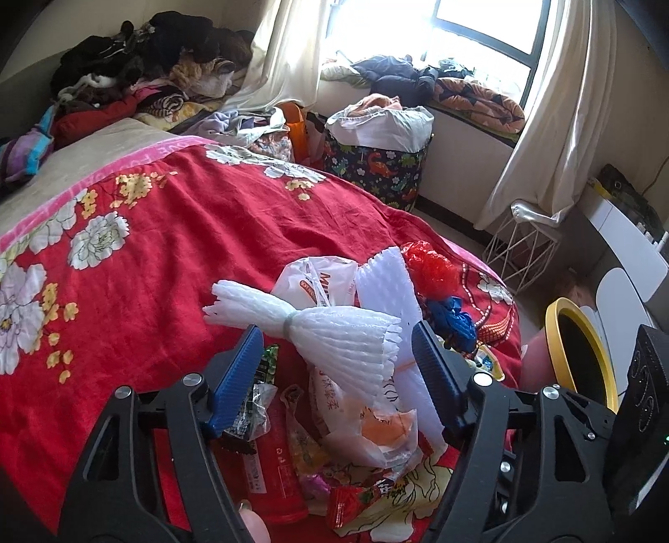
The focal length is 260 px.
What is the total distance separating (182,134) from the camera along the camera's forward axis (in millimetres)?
1079

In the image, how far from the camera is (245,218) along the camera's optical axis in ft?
1.002

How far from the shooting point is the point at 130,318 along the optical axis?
0.563 feet

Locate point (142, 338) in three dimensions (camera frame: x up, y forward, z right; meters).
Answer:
(-0.060, 0.163, -0.158)

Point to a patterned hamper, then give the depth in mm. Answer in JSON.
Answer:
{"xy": [376, 167], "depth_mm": 1072}

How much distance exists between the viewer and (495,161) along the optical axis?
112.1cm

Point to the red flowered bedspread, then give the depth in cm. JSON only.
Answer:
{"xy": [175, 250], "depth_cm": 23.8}

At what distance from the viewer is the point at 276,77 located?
122.7cm

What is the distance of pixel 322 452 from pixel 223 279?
16.6cm

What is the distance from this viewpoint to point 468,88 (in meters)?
1.018

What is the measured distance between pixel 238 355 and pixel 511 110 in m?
1.560

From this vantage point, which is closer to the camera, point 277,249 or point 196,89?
point 277,249

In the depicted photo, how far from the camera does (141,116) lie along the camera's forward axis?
2.934ft

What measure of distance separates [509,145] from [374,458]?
1.506 metres

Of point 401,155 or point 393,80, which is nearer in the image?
point 401,155

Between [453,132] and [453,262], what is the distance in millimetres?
1208

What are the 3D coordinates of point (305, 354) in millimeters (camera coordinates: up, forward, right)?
(-51, 143, -17)

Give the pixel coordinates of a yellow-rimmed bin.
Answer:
(580, 355)

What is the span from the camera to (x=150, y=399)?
0.063 metres

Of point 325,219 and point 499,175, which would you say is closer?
point 325,219
